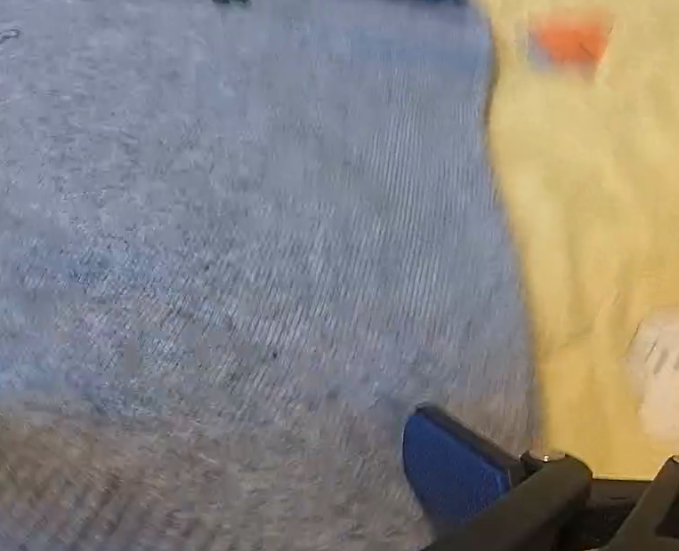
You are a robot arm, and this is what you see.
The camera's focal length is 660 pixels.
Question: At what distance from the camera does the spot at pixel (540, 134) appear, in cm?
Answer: 25.9 centimetres

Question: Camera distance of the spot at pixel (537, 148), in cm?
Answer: 25.0 centimetres

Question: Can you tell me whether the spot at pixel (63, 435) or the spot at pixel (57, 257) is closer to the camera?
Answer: the spot at pixel (63, 435)

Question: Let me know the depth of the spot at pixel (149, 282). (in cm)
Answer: 17.2 centimetres

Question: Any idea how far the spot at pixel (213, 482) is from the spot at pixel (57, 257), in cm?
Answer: 8.2 centimetres

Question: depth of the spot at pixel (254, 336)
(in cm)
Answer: 16.4 centimetres

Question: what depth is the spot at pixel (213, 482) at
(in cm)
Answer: 13.4 centimetres

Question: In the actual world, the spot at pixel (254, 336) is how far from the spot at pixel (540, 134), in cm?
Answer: 15.8 centimetres

